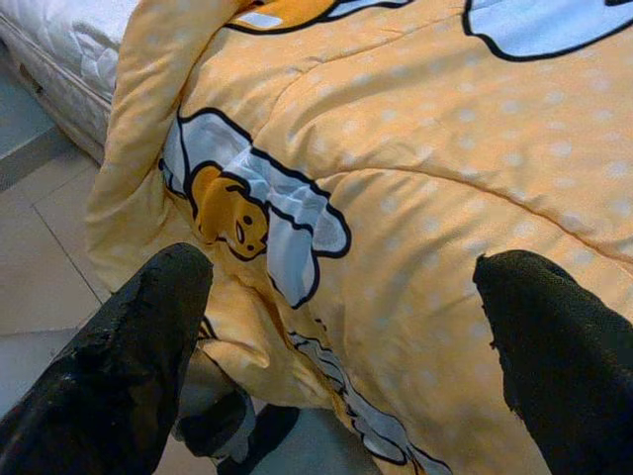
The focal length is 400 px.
Input: What's the camera's distance to the spot at (433, 21), in metres? No need to be exact. Just the number.
Output: 0.31
Input: What's the range from the camera to the spot at (280, 178), in metres? No need to be exact. Just the number.
Output: 0.31
Input: From this vantage point, how far off is the spot at (324, 184), in metres? No need to be exact. Just the number.
Output: 0.28
Input: I'd like the distance from the camera to the spot at (208, 186). Measure in metres. No need to be exact. Just the number.
Output: 0.39
Input: What's the depth to the spot at (399, 344), in metres? No need to be exact. Just the number.
Output: 0.28
Input: Of the spot at (297, 50) and the spot at (21, 47), which one is farther from the camera?
Output: spot at (21, 47)
